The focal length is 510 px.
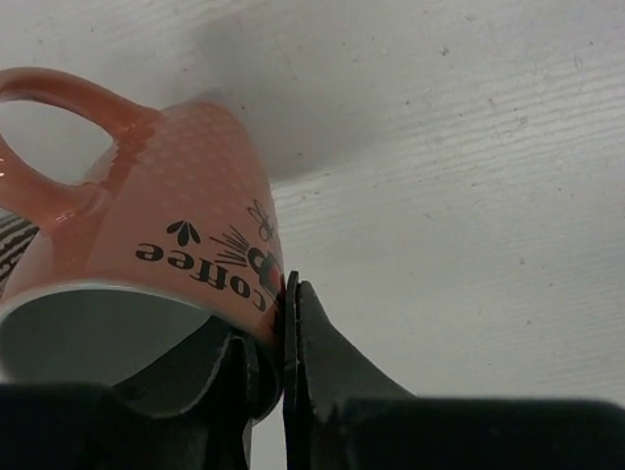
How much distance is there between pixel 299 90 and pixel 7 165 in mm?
107

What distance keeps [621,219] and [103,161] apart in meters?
0.188

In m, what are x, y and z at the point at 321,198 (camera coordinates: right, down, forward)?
(0.004, -0.015, 0.209)

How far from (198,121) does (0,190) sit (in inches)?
2.24

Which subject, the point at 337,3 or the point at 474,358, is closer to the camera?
the point at 337,3

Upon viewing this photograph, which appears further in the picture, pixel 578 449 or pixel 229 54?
pixel 229 54

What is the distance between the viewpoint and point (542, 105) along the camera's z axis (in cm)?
18.2

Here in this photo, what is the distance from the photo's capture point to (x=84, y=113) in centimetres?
14.0

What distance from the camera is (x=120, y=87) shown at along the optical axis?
19.4 centimetres

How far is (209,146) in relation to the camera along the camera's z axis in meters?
0.139

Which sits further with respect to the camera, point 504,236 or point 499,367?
point 499,367

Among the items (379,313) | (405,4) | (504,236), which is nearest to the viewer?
(405,4)

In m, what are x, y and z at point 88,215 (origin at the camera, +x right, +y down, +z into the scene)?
(-0.049, -0.004, 0.112)

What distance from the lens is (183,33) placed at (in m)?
0.181

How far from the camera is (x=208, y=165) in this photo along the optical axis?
132 millimetres

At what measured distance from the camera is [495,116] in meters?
0.185

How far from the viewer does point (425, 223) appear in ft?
0.688

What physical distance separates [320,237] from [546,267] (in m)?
0.094

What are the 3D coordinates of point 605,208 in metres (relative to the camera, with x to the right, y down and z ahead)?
(0.113, -0.010, 0.199)

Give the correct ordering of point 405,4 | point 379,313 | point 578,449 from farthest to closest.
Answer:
point 379,313 → point 405,4 → point 578,449

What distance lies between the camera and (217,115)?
0.157m

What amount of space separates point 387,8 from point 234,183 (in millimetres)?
87

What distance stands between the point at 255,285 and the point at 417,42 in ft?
0.359
